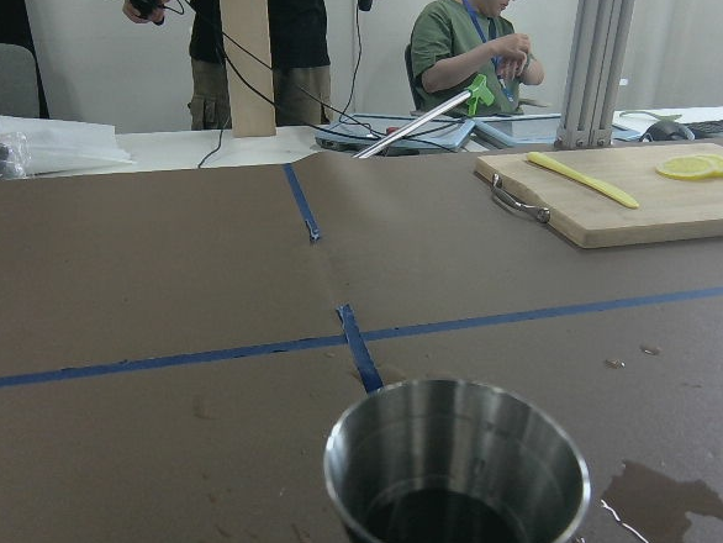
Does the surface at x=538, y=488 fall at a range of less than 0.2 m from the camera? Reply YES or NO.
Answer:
YES
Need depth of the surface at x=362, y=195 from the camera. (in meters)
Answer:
0.599 m from the camera.
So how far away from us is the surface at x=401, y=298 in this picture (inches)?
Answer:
That's 15.8 in.
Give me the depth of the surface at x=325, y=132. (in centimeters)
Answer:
I'd say 120.6 cm.
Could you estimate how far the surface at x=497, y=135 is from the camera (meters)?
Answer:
About 1.174 m from the camera.
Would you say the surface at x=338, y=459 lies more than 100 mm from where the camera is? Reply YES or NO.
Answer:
YES
